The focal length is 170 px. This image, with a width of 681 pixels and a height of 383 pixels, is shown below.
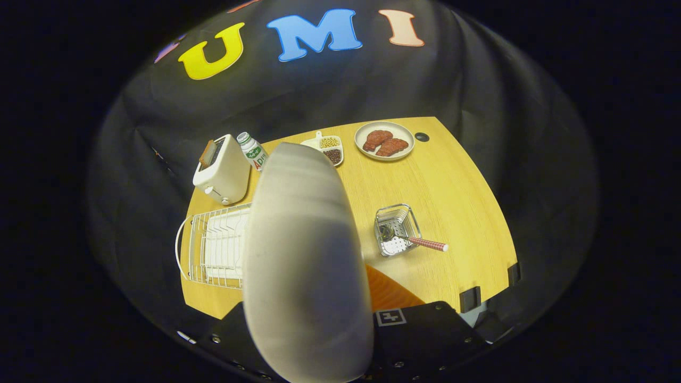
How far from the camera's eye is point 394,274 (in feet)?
1.13

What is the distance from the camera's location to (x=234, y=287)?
362 mm

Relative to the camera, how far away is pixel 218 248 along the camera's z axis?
1.362ft

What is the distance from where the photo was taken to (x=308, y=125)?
731mm

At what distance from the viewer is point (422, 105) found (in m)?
0.69

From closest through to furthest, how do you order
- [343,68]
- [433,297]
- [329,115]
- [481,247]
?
1. [433,297]
2. [481,247]
3. [343,68]
4. [329,115]

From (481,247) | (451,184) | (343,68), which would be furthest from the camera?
(343,68)

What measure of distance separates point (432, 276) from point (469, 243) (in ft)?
0.45

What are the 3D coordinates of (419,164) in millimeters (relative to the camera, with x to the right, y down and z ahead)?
(229, -120, 497)

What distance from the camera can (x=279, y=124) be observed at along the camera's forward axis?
0.68m

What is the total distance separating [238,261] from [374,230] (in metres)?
0.38

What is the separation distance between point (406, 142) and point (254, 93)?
0.63 metres

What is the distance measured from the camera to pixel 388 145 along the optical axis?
531 millimetres

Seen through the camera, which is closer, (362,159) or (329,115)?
(362,159)

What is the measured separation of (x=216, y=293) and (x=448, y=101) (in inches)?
53.82

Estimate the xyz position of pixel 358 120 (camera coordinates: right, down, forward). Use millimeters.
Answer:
(64, -432, 763)

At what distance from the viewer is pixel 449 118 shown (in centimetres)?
76.8

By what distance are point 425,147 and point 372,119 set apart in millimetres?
365

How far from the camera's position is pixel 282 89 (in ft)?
1.73

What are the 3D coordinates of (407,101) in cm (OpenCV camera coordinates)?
(29.6, -53.5, 67.5)

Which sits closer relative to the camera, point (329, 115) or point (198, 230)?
point (198, 230)

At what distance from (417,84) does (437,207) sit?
2.154 ft

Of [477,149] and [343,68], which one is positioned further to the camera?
[477,149]
